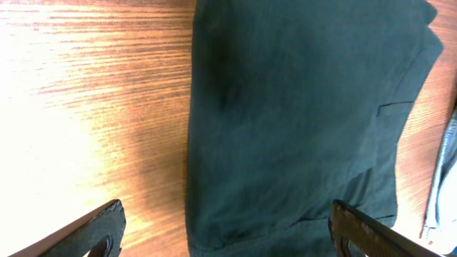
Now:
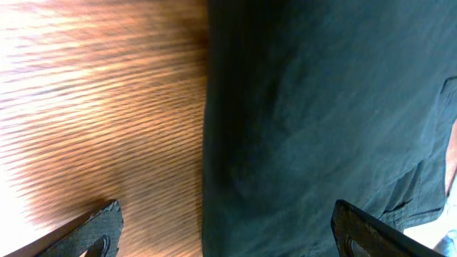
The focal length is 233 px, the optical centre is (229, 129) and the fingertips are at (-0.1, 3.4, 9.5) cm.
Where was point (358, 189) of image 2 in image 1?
[308, 186]
